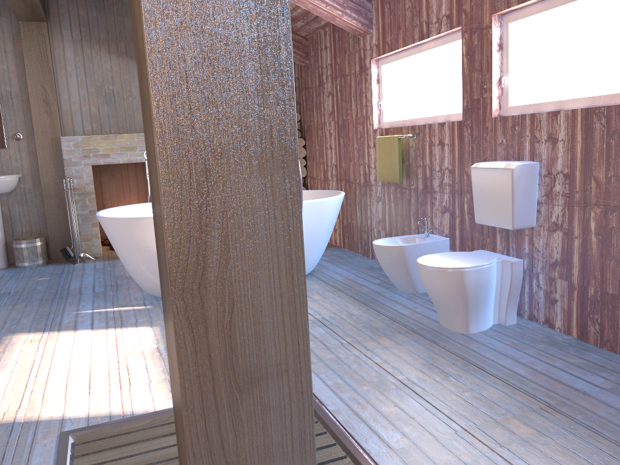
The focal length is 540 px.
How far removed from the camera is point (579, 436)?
189 cm

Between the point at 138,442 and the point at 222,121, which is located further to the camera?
the point at 138,442

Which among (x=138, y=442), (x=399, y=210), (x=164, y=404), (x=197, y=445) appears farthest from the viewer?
(x=399, y=210)

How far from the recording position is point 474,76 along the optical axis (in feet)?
10.8

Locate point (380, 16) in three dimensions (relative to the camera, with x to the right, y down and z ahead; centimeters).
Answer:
(57, -174, 431)

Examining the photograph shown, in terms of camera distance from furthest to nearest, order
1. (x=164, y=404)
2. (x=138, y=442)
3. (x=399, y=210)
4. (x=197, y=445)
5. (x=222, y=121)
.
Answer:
(x=399, y=210)
(x=164, y=404)
(x=138, y=442)
(x=197, y=445)
(x=222, y=121)

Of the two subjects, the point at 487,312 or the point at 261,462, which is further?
the point at 487,312

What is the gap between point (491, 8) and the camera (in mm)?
3104

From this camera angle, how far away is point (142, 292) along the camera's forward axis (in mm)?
4205

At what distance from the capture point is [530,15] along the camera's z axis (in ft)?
9.56

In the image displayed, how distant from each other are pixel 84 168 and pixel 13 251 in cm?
118

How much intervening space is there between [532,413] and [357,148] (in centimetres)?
329

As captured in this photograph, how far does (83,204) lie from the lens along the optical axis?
5.73 m

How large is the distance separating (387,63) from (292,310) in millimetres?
3776

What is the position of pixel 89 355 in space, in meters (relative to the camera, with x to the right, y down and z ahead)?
(-1.21, 0.67, 2.94)

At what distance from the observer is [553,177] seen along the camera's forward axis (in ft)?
9.20

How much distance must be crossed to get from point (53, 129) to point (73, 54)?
83 cm

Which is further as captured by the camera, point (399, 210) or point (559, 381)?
point (399, 210)

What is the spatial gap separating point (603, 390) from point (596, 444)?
1.47 feet

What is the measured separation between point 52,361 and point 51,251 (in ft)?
10.7

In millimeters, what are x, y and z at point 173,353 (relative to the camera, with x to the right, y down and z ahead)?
(-264, 234, 1040)

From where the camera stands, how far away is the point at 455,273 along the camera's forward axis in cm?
281

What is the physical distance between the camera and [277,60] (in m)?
0.96
